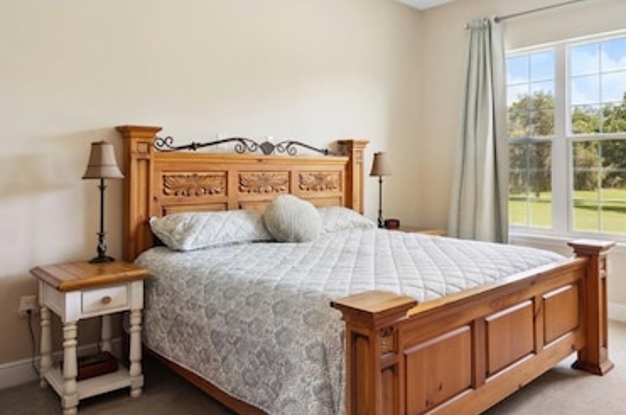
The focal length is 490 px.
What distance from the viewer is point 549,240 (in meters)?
4.09

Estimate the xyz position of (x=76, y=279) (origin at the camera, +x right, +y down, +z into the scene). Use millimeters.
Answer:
(-1129, 348, 2651)

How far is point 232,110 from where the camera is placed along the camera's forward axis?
3.84m

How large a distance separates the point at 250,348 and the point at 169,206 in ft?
5.35

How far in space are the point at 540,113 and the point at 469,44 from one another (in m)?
0.96

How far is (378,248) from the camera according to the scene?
3.02 m

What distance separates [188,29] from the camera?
11.8ft

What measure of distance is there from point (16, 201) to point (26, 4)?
3.63ft

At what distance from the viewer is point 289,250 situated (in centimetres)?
302

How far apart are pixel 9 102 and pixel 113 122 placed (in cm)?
53

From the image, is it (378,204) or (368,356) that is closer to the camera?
(368,356)

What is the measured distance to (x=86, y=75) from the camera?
3.22 m

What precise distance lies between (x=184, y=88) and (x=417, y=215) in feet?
8.90

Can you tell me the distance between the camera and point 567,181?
13.2 ft

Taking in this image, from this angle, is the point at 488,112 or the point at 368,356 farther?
the point at 488,112

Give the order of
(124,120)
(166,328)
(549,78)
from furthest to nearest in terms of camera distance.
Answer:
1. (549,78)
2. (124,120)
3. (166,328)

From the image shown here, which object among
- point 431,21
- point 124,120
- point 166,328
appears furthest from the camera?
point 431,21

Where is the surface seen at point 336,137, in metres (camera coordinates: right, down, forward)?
(0.24, -0.65, 4.52)

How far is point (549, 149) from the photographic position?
13.6 feet

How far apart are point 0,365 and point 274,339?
75.0 inches

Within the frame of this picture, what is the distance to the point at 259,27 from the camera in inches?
156

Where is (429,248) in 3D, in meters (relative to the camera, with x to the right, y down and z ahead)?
(0.73, 0.25, 2.97)

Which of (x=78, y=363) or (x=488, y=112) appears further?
(x=488, y=112)
